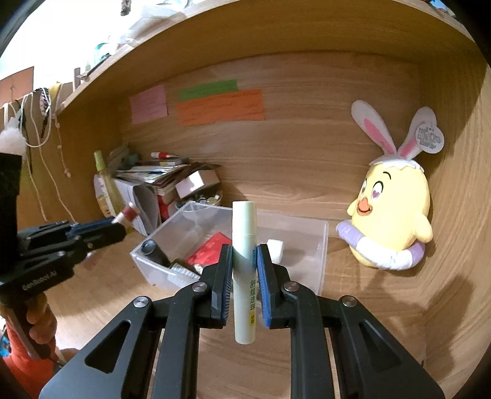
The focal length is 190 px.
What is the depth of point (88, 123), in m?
0.379
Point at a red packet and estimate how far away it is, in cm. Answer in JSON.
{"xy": [207, 255], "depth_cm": 30.9}
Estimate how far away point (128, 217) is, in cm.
15.9
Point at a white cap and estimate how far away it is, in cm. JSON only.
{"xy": [242, 209], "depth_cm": 11.8}
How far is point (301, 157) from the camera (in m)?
0.354
